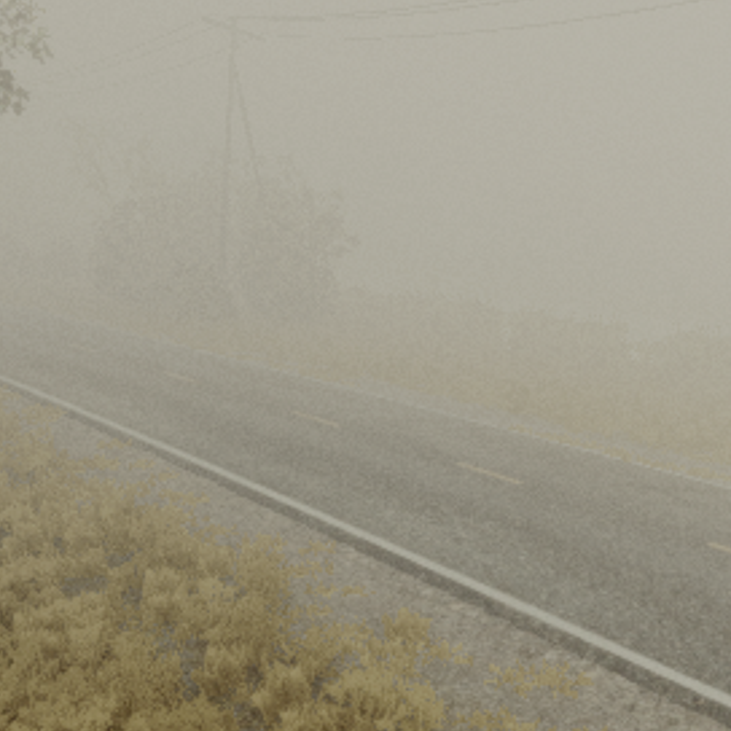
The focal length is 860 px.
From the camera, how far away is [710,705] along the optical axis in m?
7.30

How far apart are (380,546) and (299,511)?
182 centimetres

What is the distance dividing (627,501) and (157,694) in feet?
28.9

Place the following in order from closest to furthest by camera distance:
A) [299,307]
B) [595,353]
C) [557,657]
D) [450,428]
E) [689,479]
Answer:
[557,657]
[689,479]
[450,428]
[595,353]
[299,307]

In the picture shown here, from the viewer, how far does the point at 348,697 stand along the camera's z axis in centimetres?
741

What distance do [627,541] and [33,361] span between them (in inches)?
722

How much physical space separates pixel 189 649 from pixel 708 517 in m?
8.23

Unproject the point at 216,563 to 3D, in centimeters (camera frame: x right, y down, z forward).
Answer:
(-179, 240, 1021)

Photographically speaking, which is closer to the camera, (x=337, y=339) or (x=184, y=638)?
(x=184, y=638)

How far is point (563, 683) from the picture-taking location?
784 cm

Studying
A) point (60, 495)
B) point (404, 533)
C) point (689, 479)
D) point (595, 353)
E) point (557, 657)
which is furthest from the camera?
point (595, 353)

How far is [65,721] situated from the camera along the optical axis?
6683mm

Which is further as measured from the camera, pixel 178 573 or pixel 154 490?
pixel 154 490

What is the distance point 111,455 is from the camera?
15.8 m

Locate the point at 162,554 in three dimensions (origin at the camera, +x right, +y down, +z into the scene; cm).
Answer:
(-244, 232, 1032)

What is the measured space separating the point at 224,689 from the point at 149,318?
99.8 feet

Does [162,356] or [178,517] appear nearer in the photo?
[178,517]

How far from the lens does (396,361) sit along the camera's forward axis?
1091 inches

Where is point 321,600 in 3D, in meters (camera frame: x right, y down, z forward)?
(-0.52, 2.73, 9.66)

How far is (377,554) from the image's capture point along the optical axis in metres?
11.0
